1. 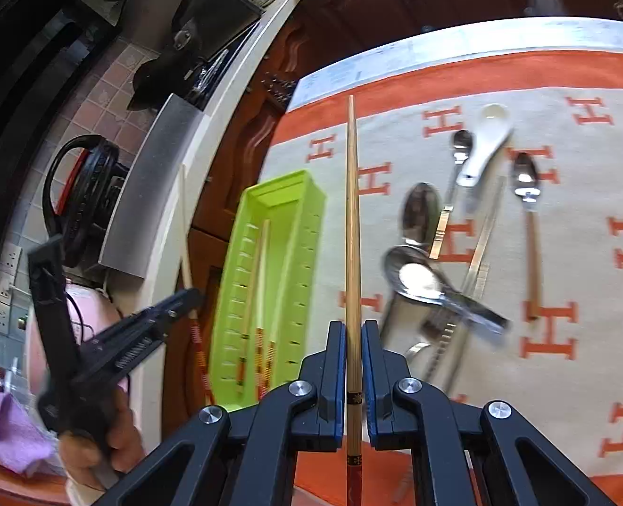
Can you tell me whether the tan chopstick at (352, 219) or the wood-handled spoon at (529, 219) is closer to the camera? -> the tan chopstick
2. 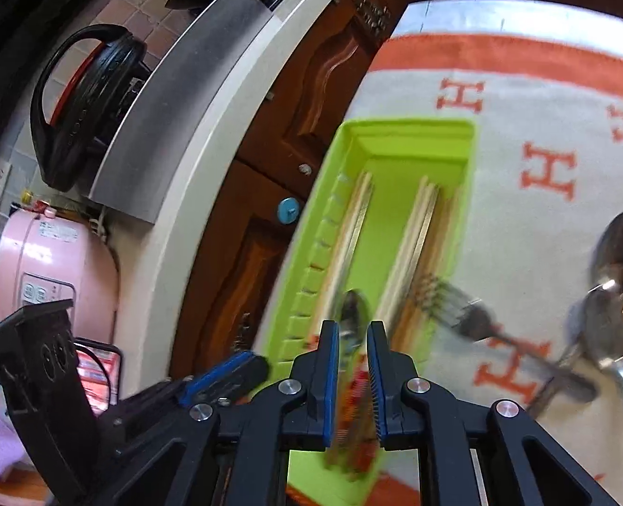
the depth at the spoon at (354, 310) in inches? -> 8.5 inches
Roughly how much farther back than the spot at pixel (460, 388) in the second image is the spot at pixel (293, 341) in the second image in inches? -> 2.8 inches
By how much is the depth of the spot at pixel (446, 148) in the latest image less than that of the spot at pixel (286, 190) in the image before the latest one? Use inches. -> 6.6 inches
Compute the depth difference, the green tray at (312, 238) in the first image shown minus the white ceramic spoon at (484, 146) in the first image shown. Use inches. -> 3.8 inches
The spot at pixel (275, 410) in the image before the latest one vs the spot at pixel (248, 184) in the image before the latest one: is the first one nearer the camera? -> yes
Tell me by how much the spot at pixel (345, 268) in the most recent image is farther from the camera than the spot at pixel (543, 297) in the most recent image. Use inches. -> 3.8 inches
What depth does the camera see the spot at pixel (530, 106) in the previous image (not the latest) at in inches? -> 8.3 inches
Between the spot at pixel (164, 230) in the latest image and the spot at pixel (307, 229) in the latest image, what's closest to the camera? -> the spot at pixel (307, 229) in the latest image
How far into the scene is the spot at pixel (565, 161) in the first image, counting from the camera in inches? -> 7.0 inches
